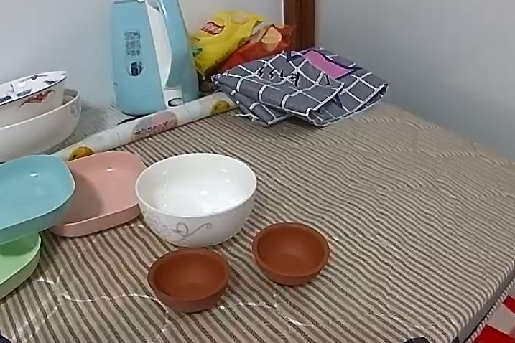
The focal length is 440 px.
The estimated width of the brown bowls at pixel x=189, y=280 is 7.1 cm.
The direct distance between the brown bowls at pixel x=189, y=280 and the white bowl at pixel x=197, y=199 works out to 12.4 cm.
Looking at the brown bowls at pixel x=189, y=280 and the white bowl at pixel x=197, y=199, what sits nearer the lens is the brown bowls.
